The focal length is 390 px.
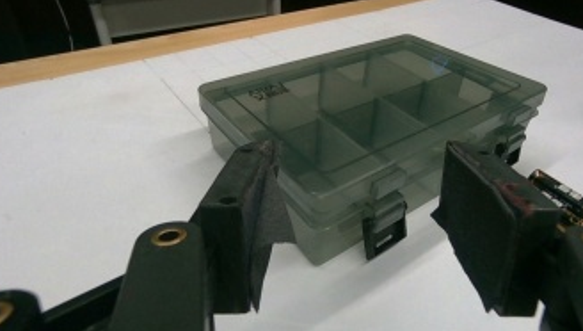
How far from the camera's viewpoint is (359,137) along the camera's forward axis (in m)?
0.264

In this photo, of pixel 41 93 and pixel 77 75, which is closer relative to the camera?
pixel 41 93

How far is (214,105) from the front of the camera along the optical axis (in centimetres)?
23.7

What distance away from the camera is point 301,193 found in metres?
0.175

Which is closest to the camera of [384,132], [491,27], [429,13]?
[384,132]

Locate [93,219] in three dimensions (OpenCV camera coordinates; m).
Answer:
(-0.110, 0.030, 0.225)

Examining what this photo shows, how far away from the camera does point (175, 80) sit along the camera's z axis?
1.171ft

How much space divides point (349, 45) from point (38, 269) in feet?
1.164

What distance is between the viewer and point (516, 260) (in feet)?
0.220

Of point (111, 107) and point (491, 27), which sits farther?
point (491, 27)

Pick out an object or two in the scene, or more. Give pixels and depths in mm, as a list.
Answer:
- box [372, 107]: 254 mm

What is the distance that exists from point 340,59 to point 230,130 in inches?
4.92

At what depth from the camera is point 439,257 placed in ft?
0.670

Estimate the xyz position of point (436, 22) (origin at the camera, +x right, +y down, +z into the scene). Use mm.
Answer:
(199, -197, 509)

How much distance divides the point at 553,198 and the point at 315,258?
154 mm

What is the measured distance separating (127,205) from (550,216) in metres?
0.221

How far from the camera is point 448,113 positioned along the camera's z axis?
265 mm

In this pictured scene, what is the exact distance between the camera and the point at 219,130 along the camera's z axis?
0.251 metres
